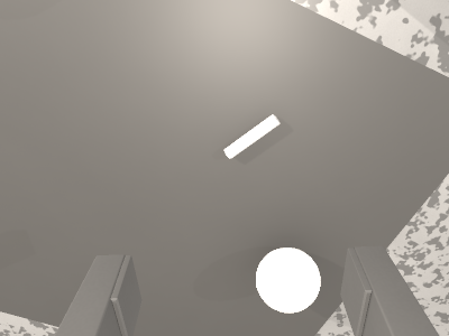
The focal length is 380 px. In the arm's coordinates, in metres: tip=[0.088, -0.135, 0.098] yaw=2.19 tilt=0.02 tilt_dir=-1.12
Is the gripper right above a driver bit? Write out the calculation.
Driver bit: at (252, 136)
Going straight down, the gripper lands at: (238, 125)
Gap right in the image ≈ 0.007 m
Gap up in the image ≈ -0.005 m
Image right, in the arm's axes = (cos(yaw), sin(yaw)) = (cos(2.19), sin(2.19)) = (-0.580, 0.814)
Image up, in the arm's axes = (-sin(yaw), cos(yaw)) = (-0.814, -0.580)
Move = gap right * image right + gap up * image up = 0.007 * (-0.580, 0.814) + (-0.005) * (-0.814, -0.580) = (0.000, 0.009) m
Target = tip + move = (0.088, -0.135) + (0.000, 0.009) = (0.088, -0.126) m
Length of the move = sqrt(0.000^2 + 0.009^2) = 0.009 m
Lined up (within 0.02 m)? 0.009 < 0.02, so yes
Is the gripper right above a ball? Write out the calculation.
Ball: at (287, 280)
Going straight down, the gripper lands at: (238, 125)
Gap right in the image ≈ 0.028 m
Gap up in the image ≈ -0.089 m
Image right, in the arm's axes = (cos(yaw), sin(yaw)) = (cos(2.19), sin(2.19)) = (-0.580, 0.814)
Image up, in the arm's axes = (-sin(yaw), cos(yaw)) = (-0.814, -0.580)
Move = gap right * image right + gap up * image up = 0.028 * (-0.580, 0.814) + (-0.089) * (-0.814, -0.580) = (0.056, 0.074) m
Target = tip + move = (0.088, -0.135) + (0.056, 0.074) = (0.144, -0.061) m
Length of the move = sqrt(0.056^2 + 0.074^2) = 0.093 m
Lined up (within 0.02 m)? 0.093 >= 0.02, so no
